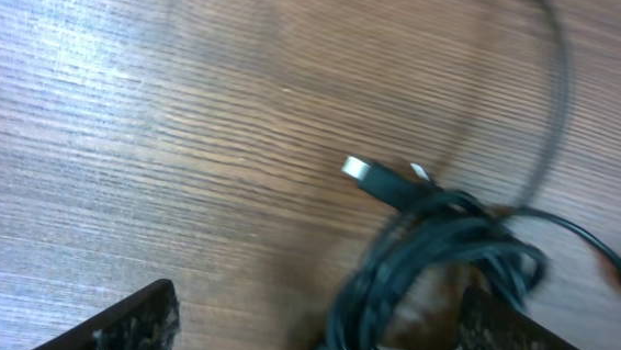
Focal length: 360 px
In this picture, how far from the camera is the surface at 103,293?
14.7 centimetres
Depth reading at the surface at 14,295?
14.5 centimetres
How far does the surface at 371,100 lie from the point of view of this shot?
14.7 centimetres
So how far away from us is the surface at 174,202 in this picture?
14.5 centimetres
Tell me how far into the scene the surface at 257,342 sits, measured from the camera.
15.5 centimetres
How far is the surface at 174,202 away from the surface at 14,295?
7.3 centimetres
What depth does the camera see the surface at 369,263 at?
13.9 centimetres
